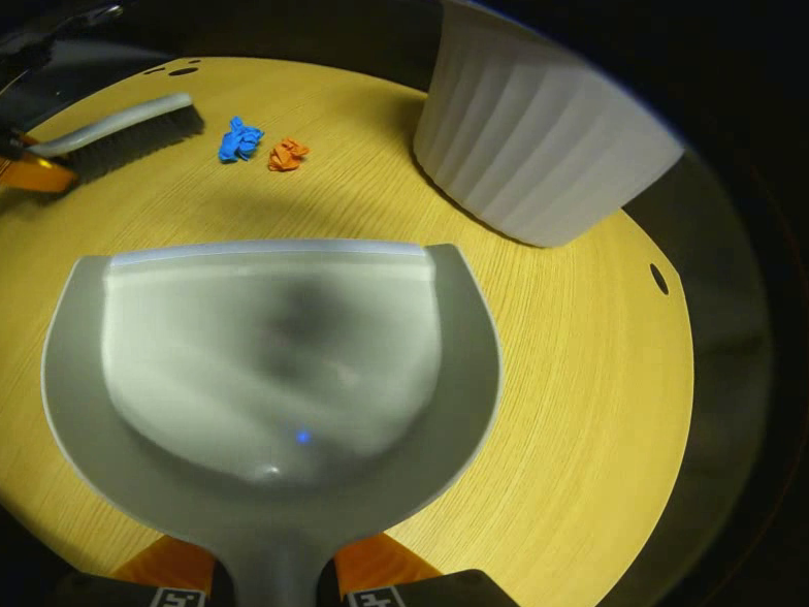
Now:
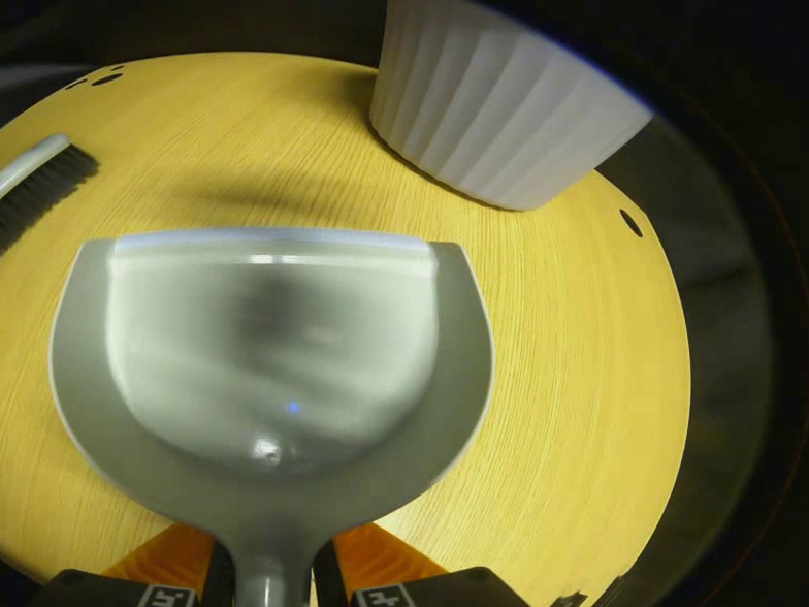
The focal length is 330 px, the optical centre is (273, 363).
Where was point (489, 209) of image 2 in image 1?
[508, 241]
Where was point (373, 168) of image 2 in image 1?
[404, 191]
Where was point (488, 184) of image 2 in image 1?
[509, 215]
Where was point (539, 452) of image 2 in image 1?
[514, 483]
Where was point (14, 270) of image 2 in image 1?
[66, 231]
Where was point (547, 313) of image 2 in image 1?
[549, 347]
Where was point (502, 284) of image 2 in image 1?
[506, 312]
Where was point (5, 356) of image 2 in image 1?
[38, 302]
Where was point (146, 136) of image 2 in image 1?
[207, 135]
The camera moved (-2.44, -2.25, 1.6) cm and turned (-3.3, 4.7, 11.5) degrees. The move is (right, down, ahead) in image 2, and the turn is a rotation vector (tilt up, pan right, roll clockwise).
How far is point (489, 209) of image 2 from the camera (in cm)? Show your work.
Match in image 1: (508, 241)
Lens distortion: too large to triangulate
Estimated depth ~ 21.5 cm
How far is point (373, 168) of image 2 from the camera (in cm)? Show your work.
Match in image 1: (404, 191)
Lens distortion: too large to triangulate
Estimated depth ~ 22.1 cm
